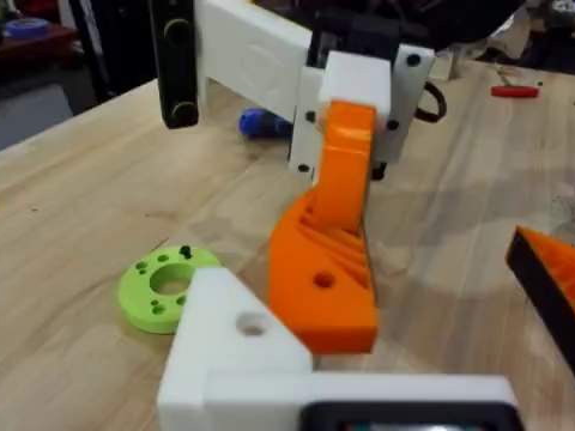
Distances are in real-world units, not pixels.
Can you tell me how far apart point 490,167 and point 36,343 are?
0.53 metres

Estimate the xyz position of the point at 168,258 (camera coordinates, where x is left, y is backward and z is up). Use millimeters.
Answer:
(108, -401, -39)

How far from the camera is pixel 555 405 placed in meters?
0.30

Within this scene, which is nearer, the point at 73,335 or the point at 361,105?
the point at 361,105

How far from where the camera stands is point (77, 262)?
1.394ft

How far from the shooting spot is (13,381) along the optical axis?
326 mm

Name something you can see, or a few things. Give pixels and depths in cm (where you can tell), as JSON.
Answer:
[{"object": "holder", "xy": [235, 352]}, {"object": "blue screwdriver", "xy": [261, 122], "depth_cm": 59.8}]

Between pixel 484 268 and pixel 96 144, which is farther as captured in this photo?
pixel 96 144

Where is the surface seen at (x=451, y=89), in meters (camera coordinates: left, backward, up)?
(-0.291, -0.764, 0.225)

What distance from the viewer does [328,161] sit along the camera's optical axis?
0.16 metres

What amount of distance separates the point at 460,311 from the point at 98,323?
303mm

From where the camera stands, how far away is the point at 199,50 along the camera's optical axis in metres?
0.29

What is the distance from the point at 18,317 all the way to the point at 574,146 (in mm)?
690

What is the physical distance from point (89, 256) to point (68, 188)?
0.448 feet

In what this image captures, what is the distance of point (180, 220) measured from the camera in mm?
475

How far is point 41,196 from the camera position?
0.52 metres

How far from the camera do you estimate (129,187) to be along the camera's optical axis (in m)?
0.53

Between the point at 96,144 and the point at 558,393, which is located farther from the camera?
the point at 96,144
